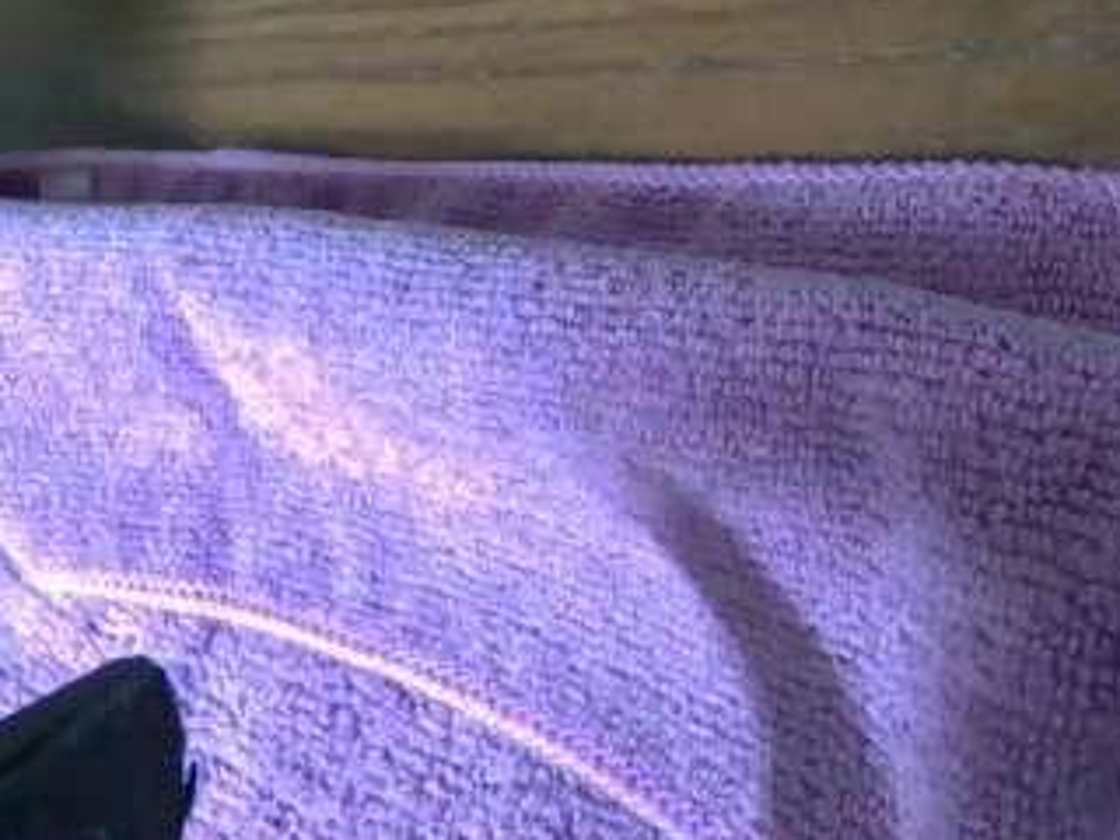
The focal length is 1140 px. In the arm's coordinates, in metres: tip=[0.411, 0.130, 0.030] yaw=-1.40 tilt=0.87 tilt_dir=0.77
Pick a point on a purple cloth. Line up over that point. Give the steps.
Purple cloth: pixel (715, 537)
Spot straight below the gripper: (810, 730)
Offset right in the picture ≈ -0.010 m
Offset up in the picture ≈ 0.019 m
Picture right, in the arm's axes = (cos(yaw), sin(yaw)) = (cos(-1.40), sin(-1.40)) = (0.170, -0.985)
Picture up, in the arm's axes = (-sin(yaw), cos(yaw)) = (0.985, 0.170)
Move = offset right · picture right + offset up · picture up = -0.010 · (0.170, -0.985) + 0.019 · (0.985, 0.170) = (0.017, 0.013) m
Goal = tip + move = (0.411, 0.130) + (0.017, 0.013) = (0.428, 0.143) m
Length of the move = √(0.017² + 0.013²) = 0.021 m
Lined up before the move (within 0.02 m)? 0.021 ≥ 0.02, so no
